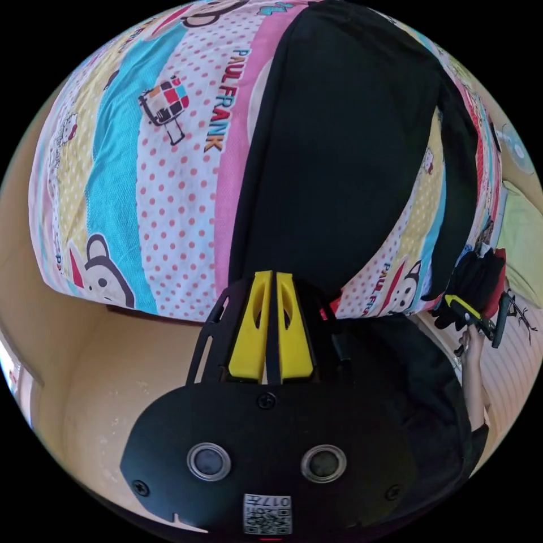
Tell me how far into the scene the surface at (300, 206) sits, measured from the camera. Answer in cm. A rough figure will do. The surface at (300, 206) sits about 19 cm away.
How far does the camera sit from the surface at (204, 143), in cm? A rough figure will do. It's about 14 cm away.
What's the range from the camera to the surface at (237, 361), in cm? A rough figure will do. The surface at (237, 361) sits about 7 cm away.
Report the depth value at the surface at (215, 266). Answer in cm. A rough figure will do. It's about 22 cm away.
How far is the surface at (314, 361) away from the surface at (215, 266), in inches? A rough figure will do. The distance is about 7 in.
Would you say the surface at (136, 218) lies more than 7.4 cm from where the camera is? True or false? True
